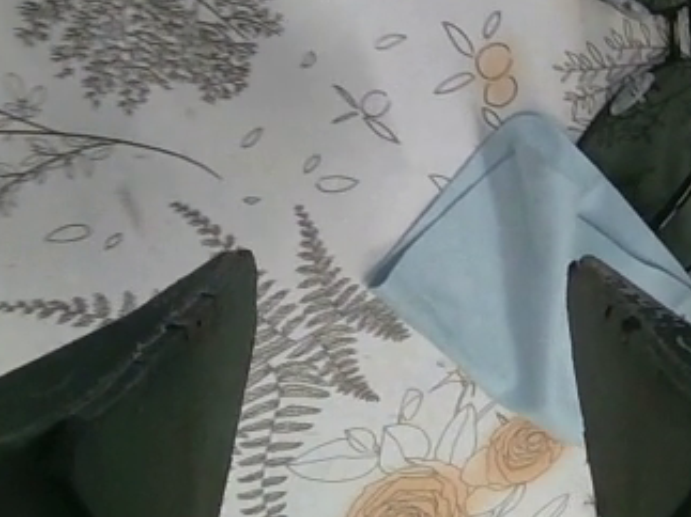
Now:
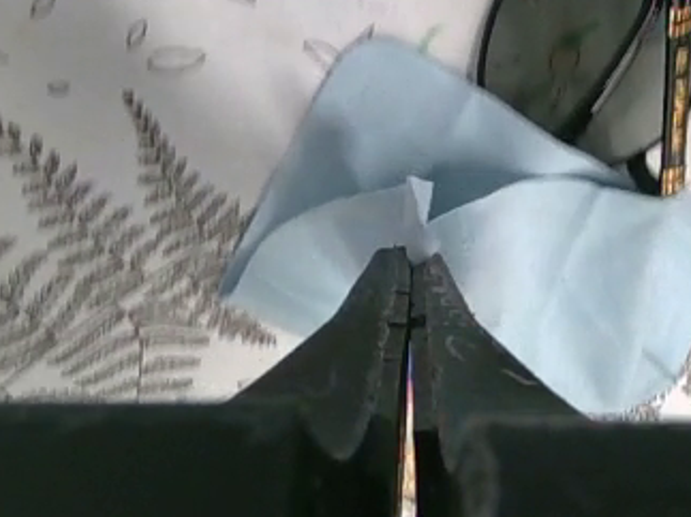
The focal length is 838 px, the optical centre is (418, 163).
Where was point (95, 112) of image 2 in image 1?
[274, 219]
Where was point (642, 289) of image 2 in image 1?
hidden
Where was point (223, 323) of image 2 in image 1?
[341, 382]
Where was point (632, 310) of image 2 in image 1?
hidden
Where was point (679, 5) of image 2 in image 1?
out of view
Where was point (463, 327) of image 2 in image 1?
on the gripper
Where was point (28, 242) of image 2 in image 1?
hidden
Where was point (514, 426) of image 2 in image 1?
on the gripper
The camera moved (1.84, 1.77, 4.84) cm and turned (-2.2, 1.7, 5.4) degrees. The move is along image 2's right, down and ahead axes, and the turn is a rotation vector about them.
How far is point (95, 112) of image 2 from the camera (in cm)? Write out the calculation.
Same point in image 1: (274, 219)
Lens distortion: small
Without the rotation = (274, 219) rotated by (2.2, -1.7, -5.4) degrees = (253, 202)
Shift in x = 253 - 95 = 158 px
Pixels from centre = 253 - 418 = -165 px
Depth = (focal length * move right - pixels from centre * move ahead) / shift = (838 * 1.84 - (-165) * 4.84) / 158 = (1541.92 - (-798.6)) / 158 = 2340.52 / 158 = 14.8 cm
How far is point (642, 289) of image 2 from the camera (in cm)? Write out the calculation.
Same point in image 1: hidden, so can't triangulate
Estimated depth ~ 21.6 cm
